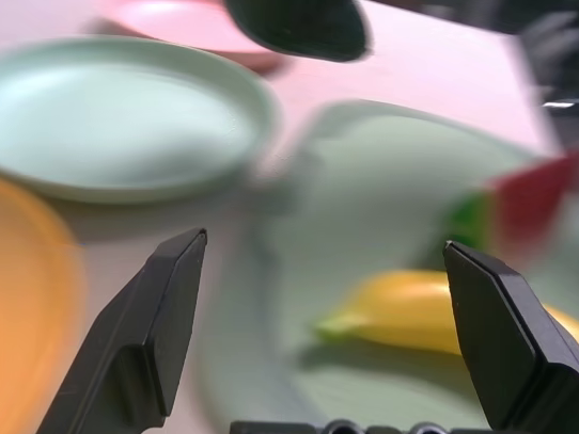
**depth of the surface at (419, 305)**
17.8 cm.

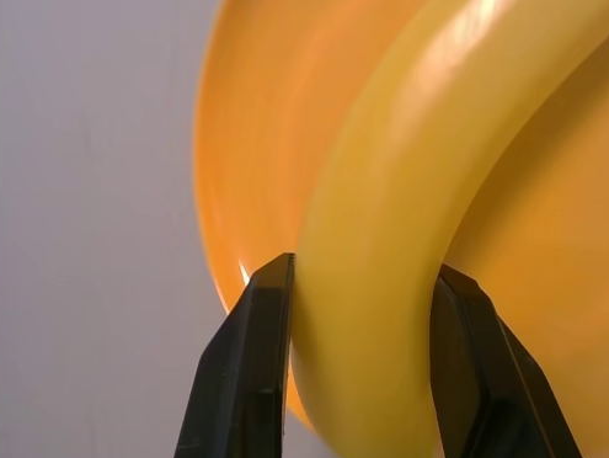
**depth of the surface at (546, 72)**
9.1 cm.

